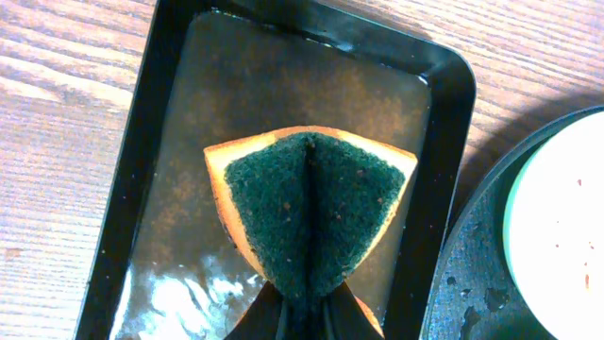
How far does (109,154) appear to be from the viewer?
18.6cm

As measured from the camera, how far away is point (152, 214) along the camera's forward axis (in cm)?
18.9

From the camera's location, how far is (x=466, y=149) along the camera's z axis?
0.23 metres

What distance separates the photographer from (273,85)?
0.662 ft

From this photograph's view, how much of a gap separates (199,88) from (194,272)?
11.7 cm

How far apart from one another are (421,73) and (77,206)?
0.24m

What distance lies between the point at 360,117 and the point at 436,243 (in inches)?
3.78

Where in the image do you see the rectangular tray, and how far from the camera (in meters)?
[132,161], 0.163 meters

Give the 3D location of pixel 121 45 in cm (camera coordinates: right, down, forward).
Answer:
(-11.2, -7.6, 18.5)

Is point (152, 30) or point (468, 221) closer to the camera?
point (152, 30)

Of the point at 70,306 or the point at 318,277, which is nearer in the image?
the point at 318,277

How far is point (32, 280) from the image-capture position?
0.18 metres

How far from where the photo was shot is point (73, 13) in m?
0.18

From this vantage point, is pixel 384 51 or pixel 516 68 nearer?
pixel 384 51

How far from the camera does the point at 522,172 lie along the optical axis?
0.733 feet

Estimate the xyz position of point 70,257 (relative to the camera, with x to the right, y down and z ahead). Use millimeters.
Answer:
(-141, 52, 182)

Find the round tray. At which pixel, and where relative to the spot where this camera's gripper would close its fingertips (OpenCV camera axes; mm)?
(472, 282), offset (130, 53, 138)

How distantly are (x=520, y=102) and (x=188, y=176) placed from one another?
0.26 meters

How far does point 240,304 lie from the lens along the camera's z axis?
0.20m
